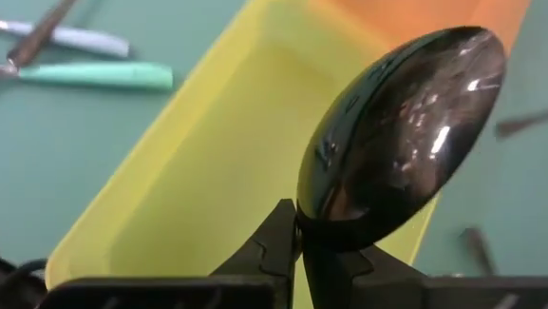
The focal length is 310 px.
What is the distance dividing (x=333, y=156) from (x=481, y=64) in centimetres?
3.6

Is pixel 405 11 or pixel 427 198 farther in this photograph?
pixel 405 11

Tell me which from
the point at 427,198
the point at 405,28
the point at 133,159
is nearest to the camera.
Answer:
the point at 427,198

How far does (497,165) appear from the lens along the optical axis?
31.3cm

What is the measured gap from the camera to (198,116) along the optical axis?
252 millimetres

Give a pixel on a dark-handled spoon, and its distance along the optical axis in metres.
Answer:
(396, 136), 0.064 metres

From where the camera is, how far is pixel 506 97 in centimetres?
33.6

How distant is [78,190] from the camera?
22.6cm

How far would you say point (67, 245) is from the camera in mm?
174

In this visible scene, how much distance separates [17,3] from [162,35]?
11.6cm

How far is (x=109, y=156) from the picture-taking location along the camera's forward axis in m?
0.237

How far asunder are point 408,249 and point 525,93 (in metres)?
0.271

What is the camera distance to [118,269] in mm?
216

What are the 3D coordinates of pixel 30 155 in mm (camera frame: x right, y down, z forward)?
(-181, 1, 225)

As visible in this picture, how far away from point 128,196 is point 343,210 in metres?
0.188

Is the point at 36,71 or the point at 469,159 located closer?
the point at 36,71

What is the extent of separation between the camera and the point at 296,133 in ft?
0.895

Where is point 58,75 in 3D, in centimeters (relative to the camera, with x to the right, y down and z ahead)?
(-16.8, -6.1, 23.6)
